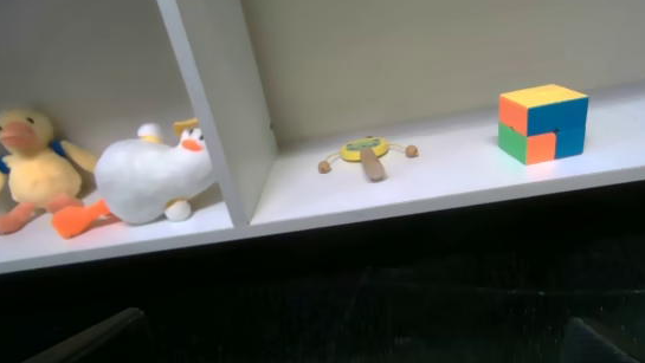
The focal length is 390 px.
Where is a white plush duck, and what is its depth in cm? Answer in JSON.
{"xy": [152, 174], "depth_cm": 32.8}
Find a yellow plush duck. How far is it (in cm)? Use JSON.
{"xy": [38, 169], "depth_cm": 40.8}
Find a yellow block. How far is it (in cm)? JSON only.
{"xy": [546, 95], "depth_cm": 32.5}
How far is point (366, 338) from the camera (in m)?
0.307
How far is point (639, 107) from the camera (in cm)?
39.7
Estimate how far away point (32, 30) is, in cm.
40.5
